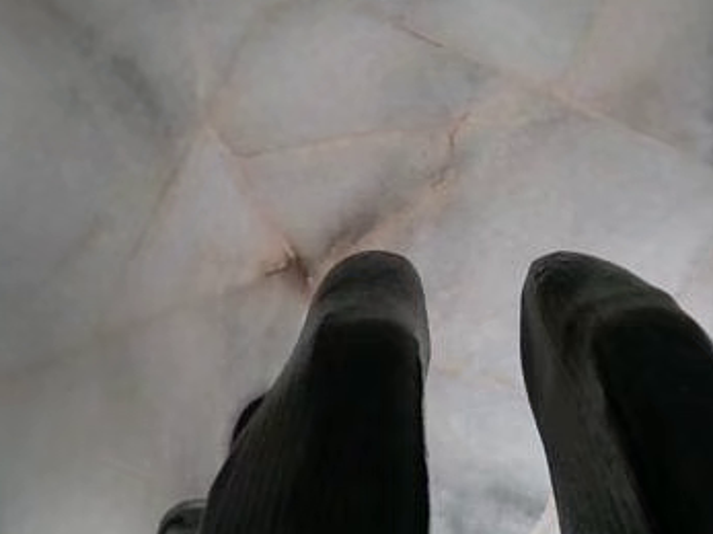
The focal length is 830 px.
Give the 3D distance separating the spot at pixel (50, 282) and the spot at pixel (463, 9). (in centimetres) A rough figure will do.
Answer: They're about 41 centimetres apart.
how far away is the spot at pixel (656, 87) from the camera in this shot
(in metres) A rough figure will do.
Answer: Around 0.69 metres.
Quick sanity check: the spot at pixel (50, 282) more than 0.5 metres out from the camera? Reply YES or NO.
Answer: YES
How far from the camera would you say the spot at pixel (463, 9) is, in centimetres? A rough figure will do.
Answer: Somewhere near 70 centimetres.
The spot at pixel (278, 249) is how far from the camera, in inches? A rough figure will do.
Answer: That's 26 inches.
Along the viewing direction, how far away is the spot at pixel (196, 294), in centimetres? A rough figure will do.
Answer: That's 67 centimetres.
